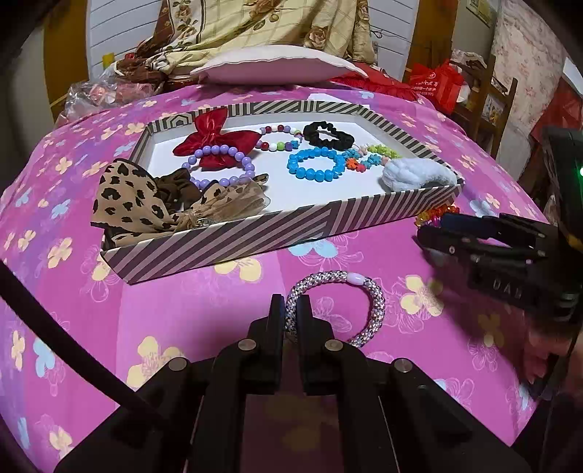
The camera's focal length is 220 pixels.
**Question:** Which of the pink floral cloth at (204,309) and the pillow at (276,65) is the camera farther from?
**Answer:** pillow

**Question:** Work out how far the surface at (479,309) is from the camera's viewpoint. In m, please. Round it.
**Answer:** 0.13

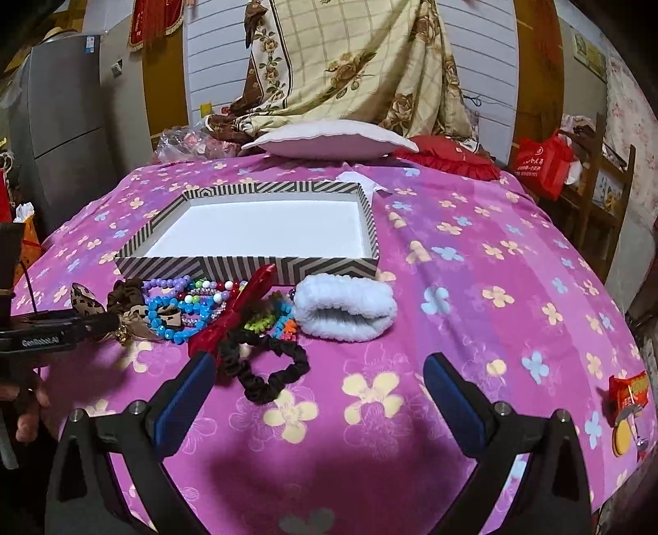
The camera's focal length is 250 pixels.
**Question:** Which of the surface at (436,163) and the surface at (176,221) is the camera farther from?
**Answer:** surface at (436,163)

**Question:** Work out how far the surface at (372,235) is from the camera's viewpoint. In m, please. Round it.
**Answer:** 0.28

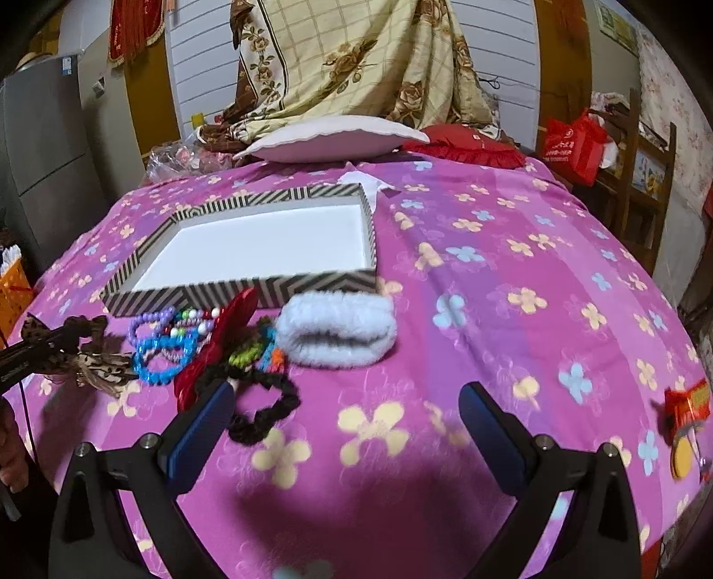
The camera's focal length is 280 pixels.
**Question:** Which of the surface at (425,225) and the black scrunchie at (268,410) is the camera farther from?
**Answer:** surface at (425,225)

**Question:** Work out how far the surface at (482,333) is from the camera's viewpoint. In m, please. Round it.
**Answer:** 0.19

